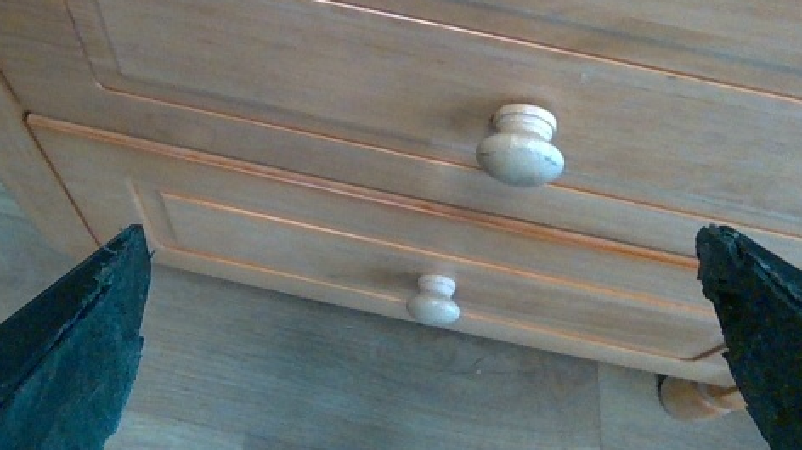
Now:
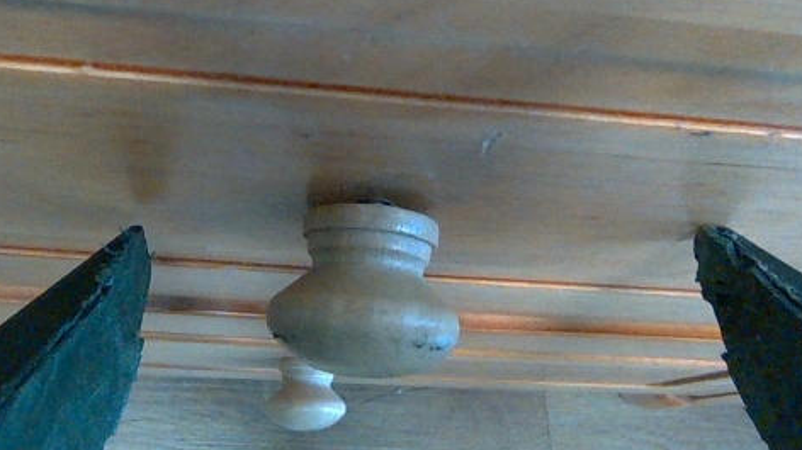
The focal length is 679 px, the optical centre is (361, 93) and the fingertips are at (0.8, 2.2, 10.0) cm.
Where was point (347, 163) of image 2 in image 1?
[517, 81]
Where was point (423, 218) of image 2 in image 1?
[549, 114]
